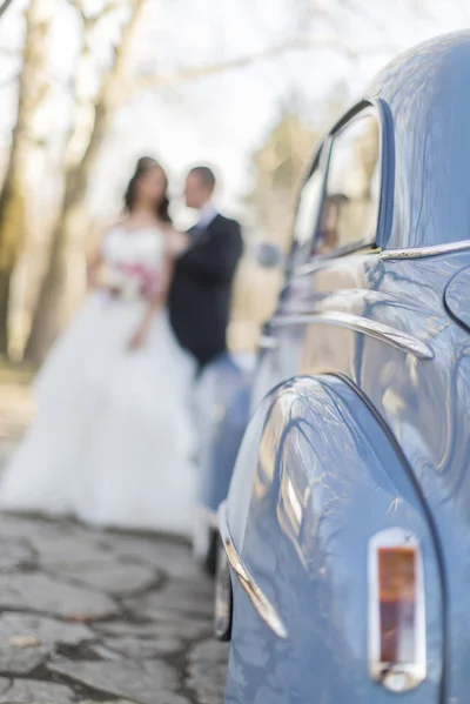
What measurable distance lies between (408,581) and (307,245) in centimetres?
216

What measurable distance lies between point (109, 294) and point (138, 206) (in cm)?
57

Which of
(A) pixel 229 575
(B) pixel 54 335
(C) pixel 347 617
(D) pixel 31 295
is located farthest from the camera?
(D) pixel 31 295

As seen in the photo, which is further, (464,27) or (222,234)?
(222,234)

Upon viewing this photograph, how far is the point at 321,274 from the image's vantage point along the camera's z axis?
3188 millimetres

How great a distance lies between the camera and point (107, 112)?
575 inches

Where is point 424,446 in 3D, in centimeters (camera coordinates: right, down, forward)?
(38, 19, 207)

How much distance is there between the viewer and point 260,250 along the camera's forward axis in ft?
14.3

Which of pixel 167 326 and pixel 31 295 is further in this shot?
pixel 31 295

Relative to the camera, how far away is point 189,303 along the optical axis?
5996 millimetres

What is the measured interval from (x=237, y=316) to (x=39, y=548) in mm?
43056

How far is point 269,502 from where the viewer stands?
2.23m

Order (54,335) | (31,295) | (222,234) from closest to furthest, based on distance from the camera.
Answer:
(222,234), (54,335), (31,295)

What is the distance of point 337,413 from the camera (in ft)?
7.43

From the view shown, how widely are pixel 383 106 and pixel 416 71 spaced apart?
0.15 meters

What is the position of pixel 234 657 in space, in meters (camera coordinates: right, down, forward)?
(0.00, 0.65, 2.19)

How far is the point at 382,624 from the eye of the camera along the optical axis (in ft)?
6.18

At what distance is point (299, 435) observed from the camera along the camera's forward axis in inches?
88.8

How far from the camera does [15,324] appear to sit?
31.5m

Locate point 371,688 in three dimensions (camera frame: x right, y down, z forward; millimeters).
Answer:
(247, 607, 1857)

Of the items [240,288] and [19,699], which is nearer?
[19,699]

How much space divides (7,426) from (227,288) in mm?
4833

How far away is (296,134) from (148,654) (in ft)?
93.2
